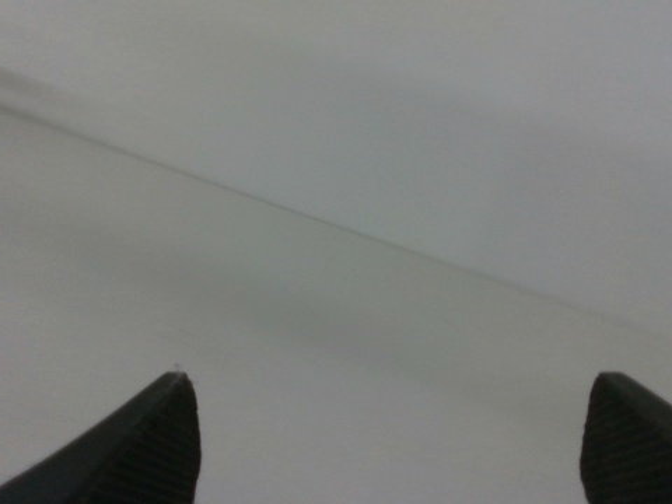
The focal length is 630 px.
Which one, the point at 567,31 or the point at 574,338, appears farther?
the point at 574,338

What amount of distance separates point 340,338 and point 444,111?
0.227 metres

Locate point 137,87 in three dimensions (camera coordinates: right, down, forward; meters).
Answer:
(-0.210, -0.175, 0.680)

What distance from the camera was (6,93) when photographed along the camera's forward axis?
2.456 feet

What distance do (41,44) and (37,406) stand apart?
42.8 centimetres

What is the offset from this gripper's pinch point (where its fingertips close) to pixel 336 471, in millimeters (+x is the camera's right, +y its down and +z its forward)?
(-9, 122, 328)

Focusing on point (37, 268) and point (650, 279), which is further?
point (650, 279)

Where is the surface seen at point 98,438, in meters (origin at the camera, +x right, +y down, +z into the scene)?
(-0.034, 0.027, 0.092)

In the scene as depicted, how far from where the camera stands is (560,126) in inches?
21.70

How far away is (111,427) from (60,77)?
70.5 centimetres

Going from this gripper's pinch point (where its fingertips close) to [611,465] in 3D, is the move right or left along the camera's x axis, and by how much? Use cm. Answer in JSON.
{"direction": "right", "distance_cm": 3.7}

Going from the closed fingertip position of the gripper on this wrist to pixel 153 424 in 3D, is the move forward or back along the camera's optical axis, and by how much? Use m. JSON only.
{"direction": "back", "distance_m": 0.021}

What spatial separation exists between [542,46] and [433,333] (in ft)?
0.867

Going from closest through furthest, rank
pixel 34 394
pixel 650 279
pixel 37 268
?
pixel 34 394 < pixel 37 268 < pixel 650 279

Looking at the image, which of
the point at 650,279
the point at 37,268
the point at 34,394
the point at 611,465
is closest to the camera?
the point at 611,465

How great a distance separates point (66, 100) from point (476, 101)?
0.459m

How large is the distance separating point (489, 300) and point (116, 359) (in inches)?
13.99

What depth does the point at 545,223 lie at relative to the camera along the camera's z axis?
60.5 centimetres

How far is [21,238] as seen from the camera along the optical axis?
59.0 cm

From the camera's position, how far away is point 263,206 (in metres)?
0.700

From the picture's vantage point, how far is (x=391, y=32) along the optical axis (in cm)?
55.6

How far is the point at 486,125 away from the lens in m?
0.572

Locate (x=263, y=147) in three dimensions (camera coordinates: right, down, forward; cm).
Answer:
(-7.6, -10.9, 66.6)

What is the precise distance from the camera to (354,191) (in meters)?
0.657

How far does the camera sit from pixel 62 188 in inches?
26.06

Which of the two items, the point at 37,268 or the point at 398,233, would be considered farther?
the point at 398,233

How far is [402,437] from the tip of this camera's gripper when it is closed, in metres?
0.381
